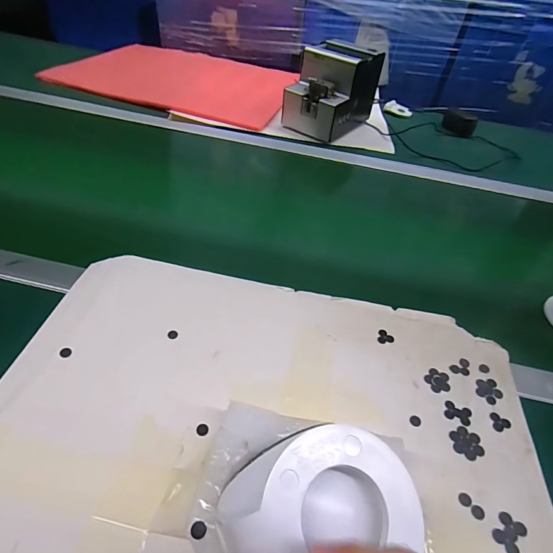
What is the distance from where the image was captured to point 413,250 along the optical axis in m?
1.225

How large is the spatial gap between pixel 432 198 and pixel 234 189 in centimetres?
66.1

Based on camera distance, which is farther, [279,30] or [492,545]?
[279,30]

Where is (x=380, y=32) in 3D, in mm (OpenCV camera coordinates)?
(277, -648, 974)

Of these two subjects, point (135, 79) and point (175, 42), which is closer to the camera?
point (135, 79)

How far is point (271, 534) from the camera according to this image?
0.172 metres

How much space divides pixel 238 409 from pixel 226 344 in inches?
3.79

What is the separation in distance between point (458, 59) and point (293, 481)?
115.5cm

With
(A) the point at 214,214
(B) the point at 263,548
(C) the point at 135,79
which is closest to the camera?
(B) the point at 263,548

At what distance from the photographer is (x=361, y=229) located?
1289 mm

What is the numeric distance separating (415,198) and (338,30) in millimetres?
532

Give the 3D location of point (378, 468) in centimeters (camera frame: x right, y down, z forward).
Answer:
(5.5, 10.4, 19.9)

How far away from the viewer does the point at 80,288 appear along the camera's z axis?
16.44 inches

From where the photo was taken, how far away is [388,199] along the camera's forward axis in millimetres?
1212

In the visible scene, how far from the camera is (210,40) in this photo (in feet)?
3.485

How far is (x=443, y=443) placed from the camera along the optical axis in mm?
338

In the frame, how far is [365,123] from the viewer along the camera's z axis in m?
0.850

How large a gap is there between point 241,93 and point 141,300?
2.723 feet

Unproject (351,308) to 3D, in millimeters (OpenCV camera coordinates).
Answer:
(89, 38, 436)

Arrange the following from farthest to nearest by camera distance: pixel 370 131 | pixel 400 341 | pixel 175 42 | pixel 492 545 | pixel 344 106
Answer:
pixel 175 42, pixel 370 131, pixel 344 106, pixel 400 341, pixel 492 545

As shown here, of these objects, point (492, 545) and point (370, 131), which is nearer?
point (492, 545)

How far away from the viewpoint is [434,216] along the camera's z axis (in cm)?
116.2

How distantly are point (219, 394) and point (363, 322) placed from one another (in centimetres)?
18.3
